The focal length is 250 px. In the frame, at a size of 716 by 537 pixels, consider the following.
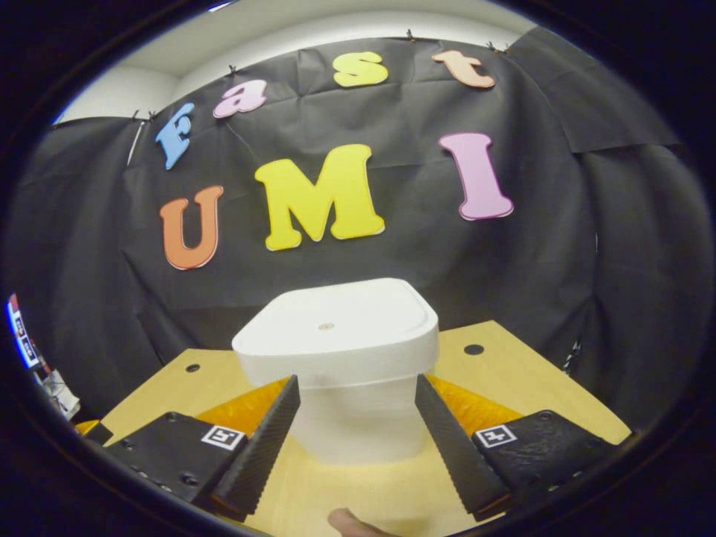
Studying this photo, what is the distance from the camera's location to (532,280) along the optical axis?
595 mm

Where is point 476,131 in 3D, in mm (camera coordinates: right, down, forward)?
(348, -465, 530)

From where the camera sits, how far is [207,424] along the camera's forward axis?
6.2cm

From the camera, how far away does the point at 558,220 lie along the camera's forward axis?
1.753 ft

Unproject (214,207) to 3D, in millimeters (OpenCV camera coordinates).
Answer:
(-466, -229, 651)

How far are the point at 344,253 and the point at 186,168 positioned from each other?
2.321 feet

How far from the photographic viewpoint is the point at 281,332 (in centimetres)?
21.2

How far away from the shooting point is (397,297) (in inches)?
10.59

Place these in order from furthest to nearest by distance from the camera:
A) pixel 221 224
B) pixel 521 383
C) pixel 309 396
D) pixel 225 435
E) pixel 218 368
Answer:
1. pixel 221 224
2. pixel 218 368
3. pixel 521 383
4. pixel 309 396
5. pixel 225 435

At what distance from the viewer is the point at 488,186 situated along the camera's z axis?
550mm

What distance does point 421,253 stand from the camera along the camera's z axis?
62.4cm

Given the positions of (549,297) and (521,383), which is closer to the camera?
(521,383)

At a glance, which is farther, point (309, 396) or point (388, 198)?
point (388, 198)

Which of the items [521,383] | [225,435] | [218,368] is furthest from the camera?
[218,368]

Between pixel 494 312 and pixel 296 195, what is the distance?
716 mm

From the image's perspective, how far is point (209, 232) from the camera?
2.164 ft

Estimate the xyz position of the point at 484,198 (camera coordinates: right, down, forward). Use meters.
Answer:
(0.343, -0.221, 0.558)

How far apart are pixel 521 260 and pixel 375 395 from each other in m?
0.649

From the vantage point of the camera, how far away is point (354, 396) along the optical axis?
182 mm

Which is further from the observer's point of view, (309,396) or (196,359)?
(196,359)

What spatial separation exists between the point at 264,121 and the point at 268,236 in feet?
1.484

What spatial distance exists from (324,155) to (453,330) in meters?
0.705

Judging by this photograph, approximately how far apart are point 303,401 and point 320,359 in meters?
0.064
